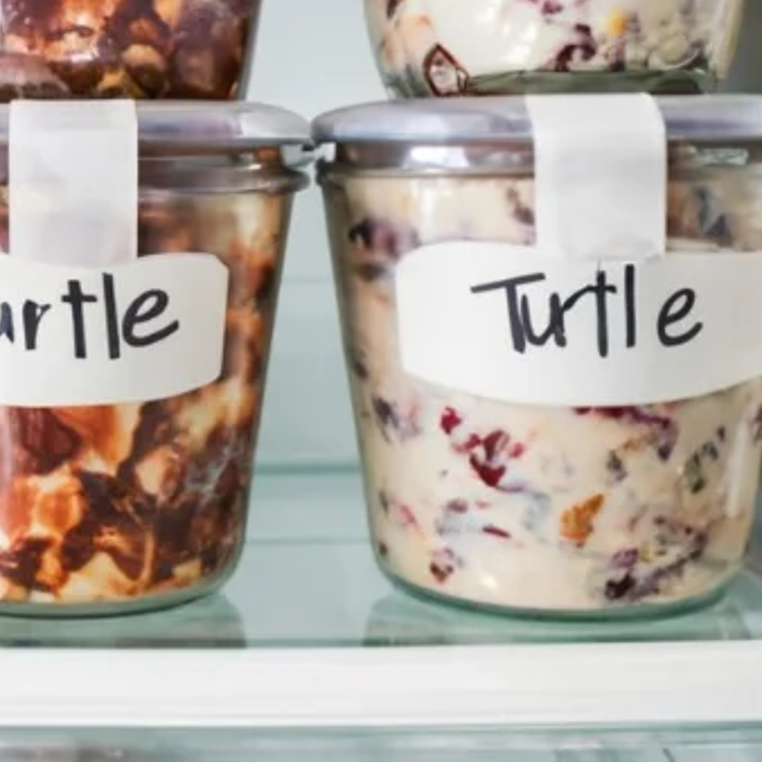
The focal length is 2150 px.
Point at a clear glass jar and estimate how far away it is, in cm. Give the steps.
Location: (551, 458)
Opposite edges: (519, 102), (569, 616)
Size in the image = √((569 - 519)² + (616 - 102)²) = 516 px
True size ≈ 11.0 cm
Depth = focal length · true size / size in the image = 2150 · 11.0 / 516 = 45.8 cm
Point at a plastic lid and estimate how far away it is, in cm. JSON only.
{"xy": [517, 122], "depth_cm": 44.6}
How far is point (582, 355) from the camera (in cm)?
44.5
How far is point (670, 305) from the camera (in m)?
0.45
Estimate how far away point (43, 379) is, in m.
0.45
